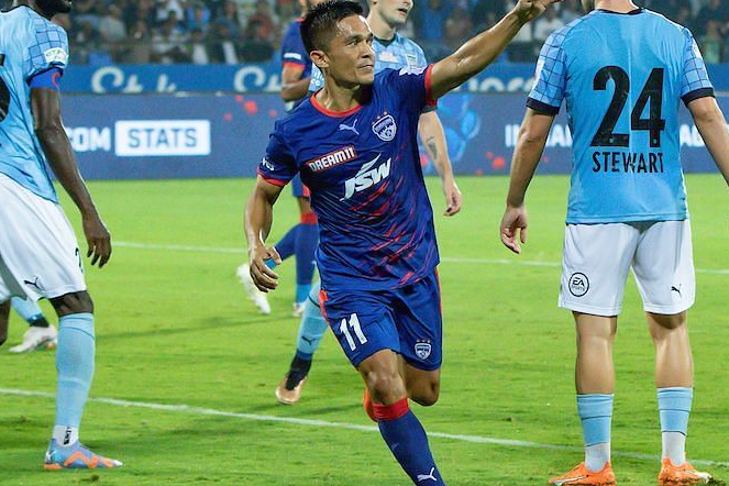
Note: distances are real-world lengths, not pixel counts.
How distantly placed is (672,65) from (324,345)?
968cm

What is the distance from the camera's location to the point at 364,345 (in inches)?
526

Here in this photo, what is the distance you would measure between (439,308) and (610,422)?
2303mm

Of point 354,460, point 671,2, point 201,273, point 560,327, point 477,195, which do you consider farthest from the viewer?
point 671,2

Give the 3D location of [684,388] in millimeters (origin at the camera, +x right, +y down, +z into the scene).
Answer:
(1261, 574, 14852)

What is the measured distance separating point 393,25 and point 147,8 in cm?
3987

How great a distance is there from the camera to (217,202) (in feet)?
150

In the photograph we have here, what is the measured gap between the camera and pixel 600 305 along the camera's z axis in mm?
14790

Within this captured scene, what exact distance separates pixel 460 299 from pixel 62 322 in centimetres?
1263

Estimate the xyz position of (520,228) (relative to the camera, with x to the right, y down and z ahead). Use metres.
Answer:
(0.62, -0.06, 15.04)

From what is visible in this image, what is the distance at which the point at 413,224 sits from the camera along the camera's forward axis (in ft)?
45.4

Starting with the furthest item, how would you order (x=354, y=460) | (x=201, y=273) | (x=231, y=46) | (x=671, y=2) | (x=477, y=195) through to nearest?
(x=671, y=2) > (x=231, y=46) > (x=477, y=195) > (x=201, y=273) > (x=354, y=460)

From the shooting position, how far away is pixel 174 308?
90.1 feet

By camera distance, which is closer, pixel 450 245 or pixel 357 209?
pixel 357 209

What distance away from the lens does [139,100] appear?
52477 millimetres

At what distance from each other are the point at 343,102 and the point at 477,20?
54.1 m

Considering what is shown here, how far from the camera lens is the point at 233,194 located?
159 ft

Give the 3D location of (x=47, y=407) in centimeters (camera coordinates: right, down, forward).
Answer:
(-160, 83, 1899)

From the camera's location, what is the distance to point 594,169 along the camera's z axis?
586 inches

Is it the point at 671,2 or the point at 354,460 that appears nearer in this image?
the point at 354,460

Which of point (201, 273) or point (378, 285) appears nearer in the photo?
point (378, 285)

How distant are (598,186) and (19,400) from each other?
215 inches

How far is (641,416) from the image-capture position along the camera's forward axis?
59.6ft
